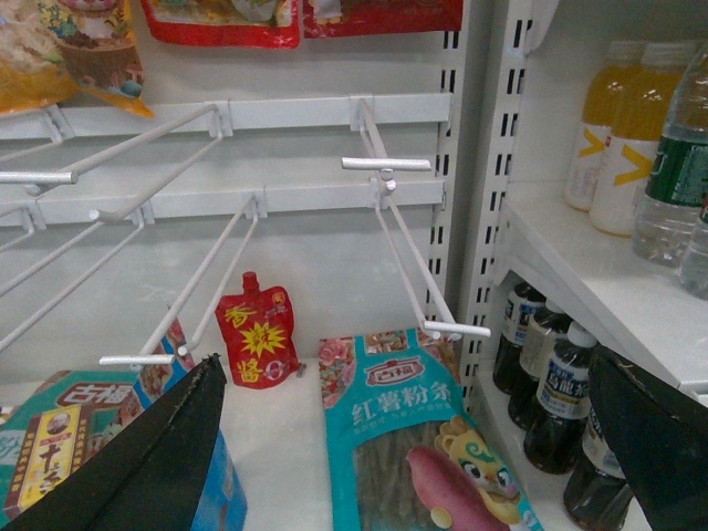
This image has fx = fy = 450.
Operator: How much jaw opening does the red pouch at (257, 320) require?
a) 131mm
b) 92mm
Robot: b
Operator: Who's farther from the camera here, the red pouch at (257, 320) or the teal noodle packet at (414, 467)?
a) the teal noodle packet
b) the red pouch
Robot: b
